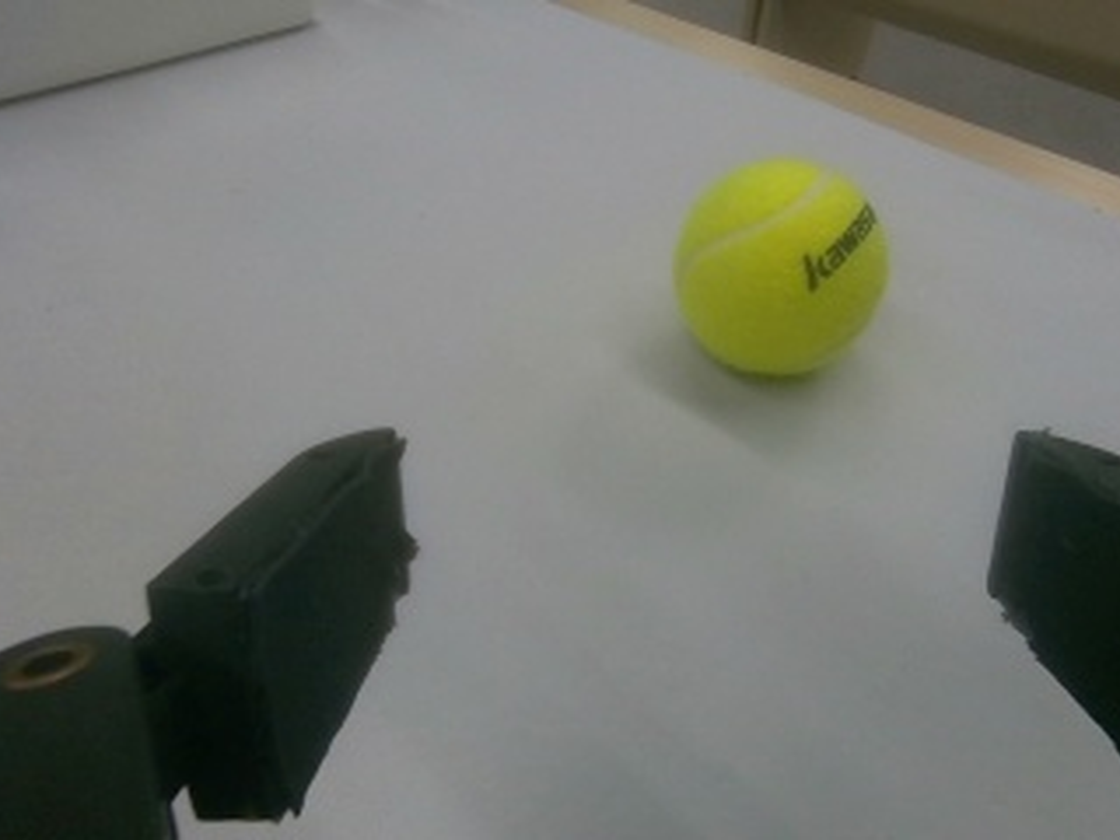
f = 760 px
- Quick check: the ball at (782, 267) wider than 0.08 m? Format: JSON
- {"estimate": false}
